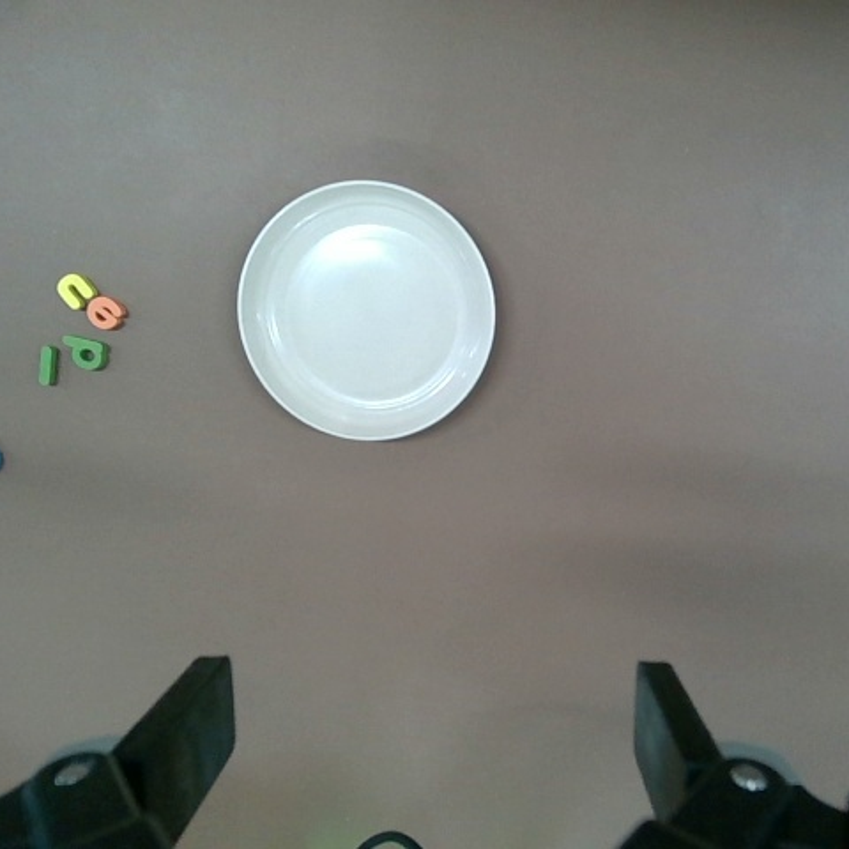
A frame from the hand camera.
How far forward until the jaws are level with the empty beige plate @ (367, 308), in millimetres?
399 mm
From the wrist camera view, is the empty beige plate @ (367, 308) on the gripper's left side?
yes
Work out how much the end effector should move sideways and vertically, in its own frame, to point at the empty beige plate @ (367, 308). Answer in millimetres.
80 mm to the left; 109 mm up
